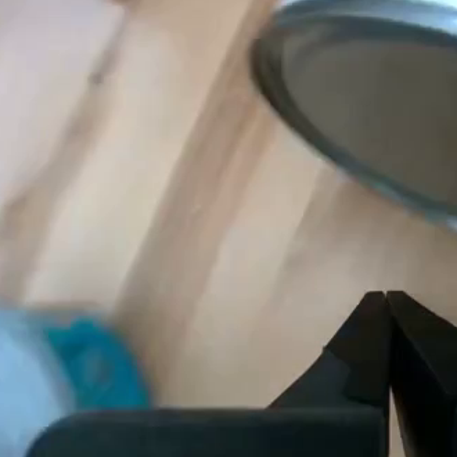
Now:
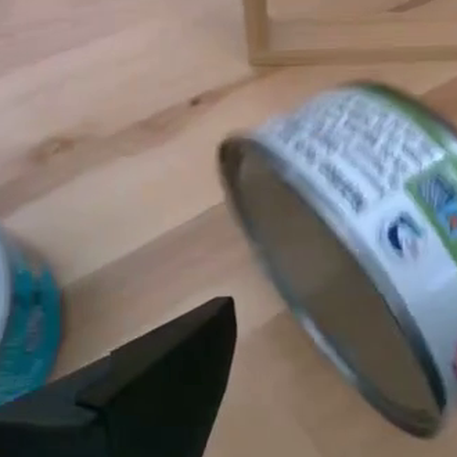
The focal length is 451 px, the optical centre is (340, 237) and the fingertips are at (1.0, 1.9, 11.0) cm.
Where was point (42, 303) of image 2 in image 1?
[91, 347]
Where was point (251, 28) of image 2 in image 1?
out of view
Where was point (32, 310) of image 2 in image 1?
[82, 358]
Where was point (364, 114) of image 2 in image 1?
out of view
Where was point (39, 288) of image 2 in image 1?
[81, 337]
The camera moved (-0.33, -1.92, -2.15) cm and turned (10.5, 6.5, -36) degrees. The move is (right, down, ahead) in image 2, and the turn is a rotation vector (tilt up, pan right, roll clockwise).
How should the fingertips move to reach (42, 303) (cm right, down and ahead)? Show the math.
Same point in image 1: (91, 347)
Lens distortion: small
Corrected for the turn = (91, 347) rotated by (-10.5, -6.5, 36) degrees = (-33, 238)
Parallax in x = -33 − 42 = -75 px
Pixels from centre = -33 − 340 = -373 px
Depth = (focal length × move right − pixels from centre × move ahead) / parallax = (451 × (-0.33) − (-373) × (-2.15)) / (-75) = (-148.83 − 801.95) / (-75) = -950.78 / (-75) = 12.7 cm
Right of the camera = (x − centre x) × depth / focal length = (42 − 340) × 12.7 / 451 = -8.4 cm
Down from the camera = (y − centre y) × depth / focal length = (303 − 237) × 12.7 / 451 = 1.9 cm
Offset = (right, down, depth) − fingertips = (-8.4, 1.9, 12.7) − (1.0, 1.9, 11.0) = (-9.4, 0.0, 1.7) cm
Between the fingers? no
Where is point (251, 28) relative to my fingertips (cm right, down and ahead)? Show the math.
Same point in image 1: out of view, so can't triangulate
Depth by eye ≈ 17.8 cm
Right of the camera = (x − centre x) × depth / focal length = (251 − 340) × 17.8 / 451 = -3.5 cm
Down from the camera = (y − centre y) × depth / focal length = (28 − 237) × 17.8 / 451 = -8.2 cm
Offset = (right, down, depth) − fingertips = (-3.5, -8.2, 17.8) − (1.0, 1.9, 11.0) = (-4.5, -10.1, 6.8) cm
Between the fingers? no
